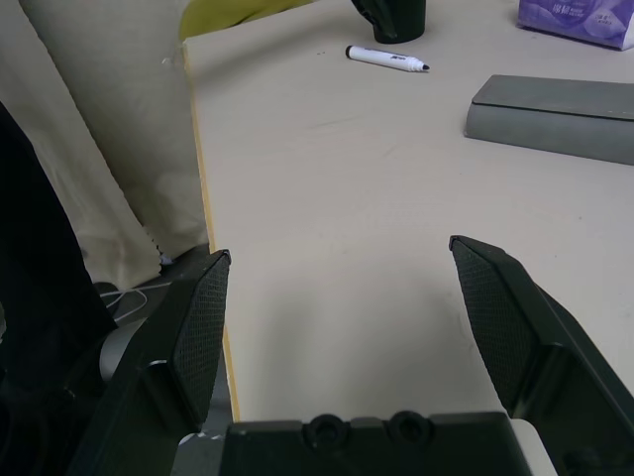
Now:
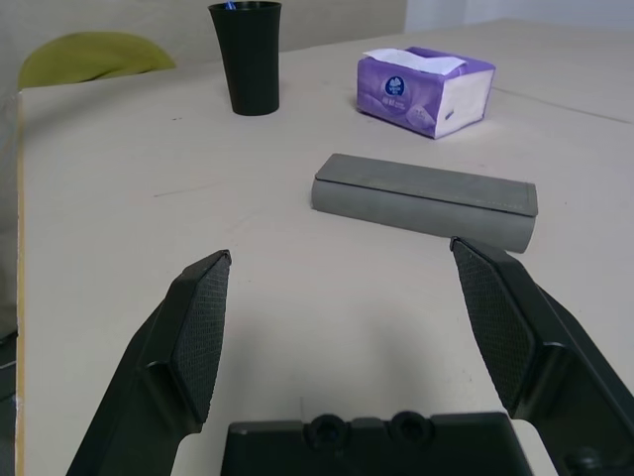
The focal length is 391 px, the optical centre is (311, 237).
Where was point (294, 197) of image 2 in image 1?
[447, 125]
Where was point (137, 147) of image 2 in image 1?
[287, 83]
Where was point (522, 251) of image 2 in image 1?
out of view
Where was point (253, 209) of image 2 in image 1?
[403, 138]
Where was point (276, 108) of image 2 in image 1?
[422, 33]
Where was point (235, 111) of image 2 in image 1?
[378, 40]
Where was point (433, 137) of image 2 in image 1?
[620, 48]
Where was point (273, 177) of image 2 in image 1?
[423, 105]
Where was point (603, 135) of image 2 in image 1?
out of view
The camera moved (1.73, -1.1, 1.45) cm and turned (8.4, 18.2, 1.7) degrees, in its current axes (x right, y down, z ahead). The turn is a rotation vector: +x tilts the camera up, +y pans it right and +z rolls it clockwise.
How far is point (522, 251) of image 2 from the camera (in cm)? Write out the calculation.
Same point in image 1: out of view, so can't triangulate
Depth ≈ 25.8 cm
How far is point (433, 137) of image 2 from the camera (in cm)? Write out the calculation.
Same point in image 1: (620, 48)
Lens distortion: small
Without the rotation = (620, 48) rotated by (-8.4, -18.2, -1.7) degrees = (441, 133)
Shift in x = 441 - 433 = 8 px, too small to triangulate
Depth ≈ 42.4 cm
